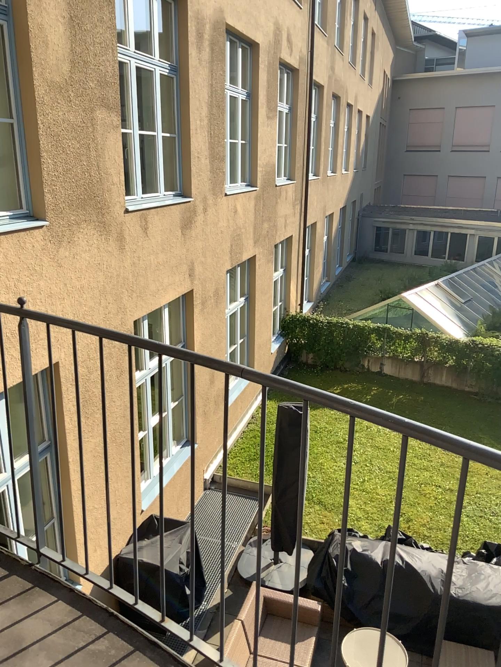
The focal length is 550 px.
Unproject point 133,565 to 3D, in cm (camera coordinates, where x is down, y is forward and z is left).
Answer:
(80, 189, 40)

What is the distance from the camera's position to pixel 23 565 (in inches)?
84.2

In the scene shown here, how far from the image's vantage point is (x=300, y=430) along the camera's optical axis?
1.35 meters

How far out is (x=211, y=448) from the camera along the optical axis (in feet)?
5.03

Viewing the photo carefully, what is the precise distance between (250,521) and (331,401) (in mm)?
494

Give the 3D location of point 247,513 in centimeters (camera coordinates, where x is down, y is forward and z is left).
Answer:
(49, 150, 1)

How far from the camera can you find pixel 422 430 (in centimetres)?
106

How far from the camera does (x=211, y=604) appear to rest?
5.47 feet

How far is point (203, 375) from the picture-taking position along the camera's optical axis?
1511 mm

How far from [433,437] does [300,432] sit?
0.39 m

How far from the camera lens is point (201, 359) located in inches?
60.2

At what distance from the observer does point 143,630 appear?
185 centimetres

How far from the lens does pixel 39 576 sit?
2.09 metres

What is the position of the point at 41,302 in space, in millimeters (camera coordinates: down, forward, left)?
(-260, 4926, 1863)
